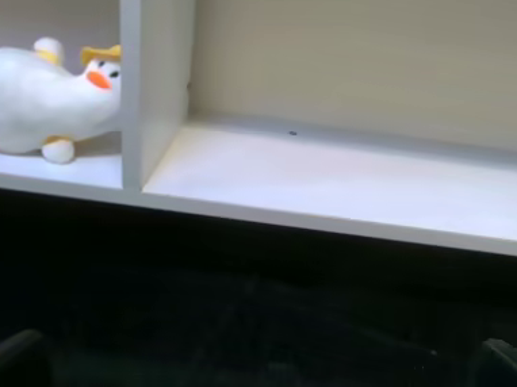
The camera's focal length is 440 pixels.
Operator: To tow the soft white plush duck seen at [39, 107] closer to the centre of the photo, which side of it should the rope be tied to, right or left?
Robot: right
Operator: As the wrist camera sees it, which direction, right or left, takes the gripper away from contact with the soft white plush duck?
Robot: right
